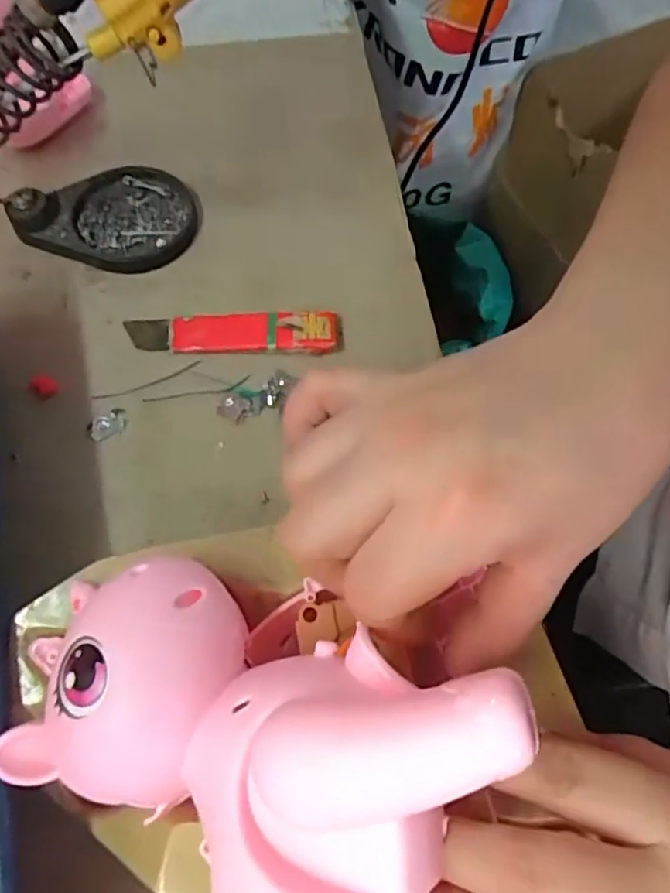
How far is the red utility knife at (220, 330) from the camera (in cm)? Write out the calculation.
Edge pixels: (127, 332), (341, 332)
Physical size across the line of sight ~ 10.9 cm
Apparent size = 341 - 127 = 214 px
Focal length ~ 610 px
Depth = focal length * physical size / apparent size = 610 * 10.9 / 214 = 31.1 cm
